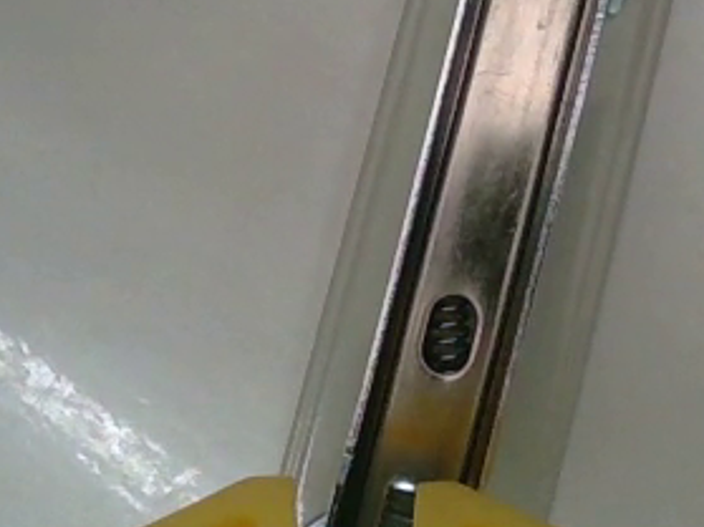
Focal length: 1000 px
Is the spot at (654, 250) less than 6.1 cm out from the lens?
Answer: No
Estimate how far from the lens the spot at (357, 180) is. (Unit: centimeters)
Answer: 13.5 cm
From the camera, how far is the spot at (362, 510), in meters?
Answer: 0.109 m
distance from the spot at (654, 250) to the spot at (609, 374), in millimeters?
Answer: 17 mm
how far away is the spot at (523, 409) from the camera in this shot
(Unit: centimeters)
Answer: 13.2 cm
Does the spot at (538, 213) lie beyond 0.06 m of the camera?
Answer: Yes
